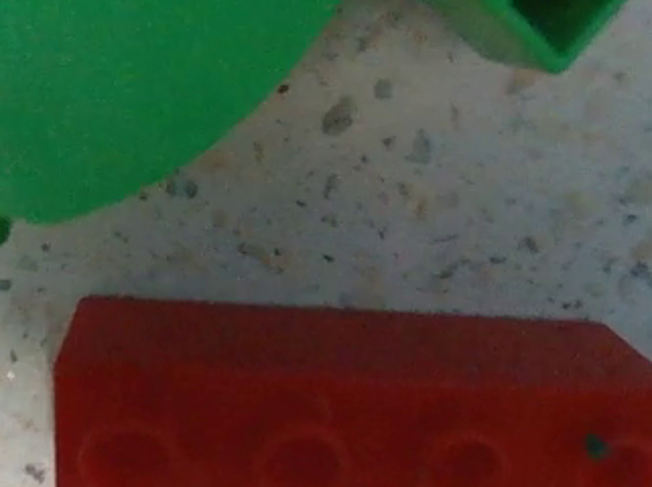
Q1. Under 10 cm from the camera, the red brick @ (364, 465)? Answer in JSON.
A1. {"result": true}

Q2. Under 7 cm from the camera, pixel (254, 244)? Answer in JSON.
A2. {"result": false}

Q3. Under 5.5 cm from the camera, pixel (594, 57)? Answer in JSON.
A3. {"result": false}

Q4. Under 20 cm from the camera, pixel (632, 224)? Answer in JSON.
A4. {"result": true}

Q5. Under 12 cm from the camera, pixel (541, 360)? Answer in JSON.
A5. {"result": true}

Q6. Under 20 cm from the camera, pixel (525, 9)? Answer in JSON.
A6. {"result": true}

